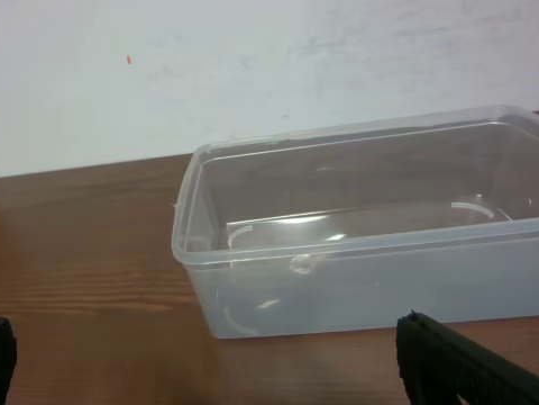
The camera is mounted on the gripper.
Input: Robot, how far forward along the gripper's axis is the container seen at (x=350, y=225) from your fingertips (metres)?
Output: 0.269 metres
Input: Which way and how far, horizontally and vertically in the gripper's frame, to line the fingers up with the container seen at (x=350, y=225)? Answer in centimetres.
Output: Right by 14.0 centimetres, down by 12.1 centimetres
